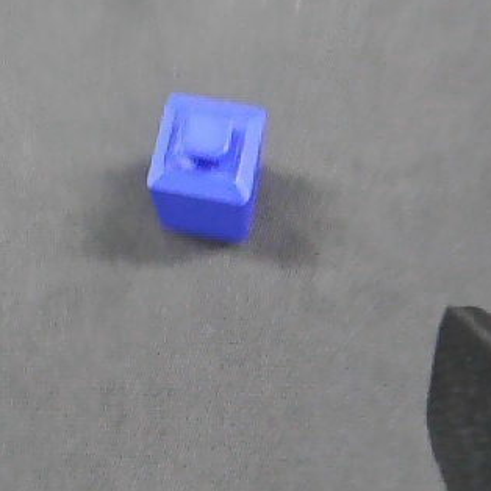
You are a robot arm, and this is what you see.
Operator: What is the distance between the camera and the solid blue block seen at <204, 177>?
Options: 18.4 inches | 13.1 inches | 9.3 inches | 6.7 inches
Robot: 13.1 inches
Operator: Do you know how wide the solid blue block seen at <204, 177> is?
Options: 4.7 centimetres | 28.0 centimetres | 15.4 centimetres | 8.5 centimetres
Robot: 4.7 centimetres
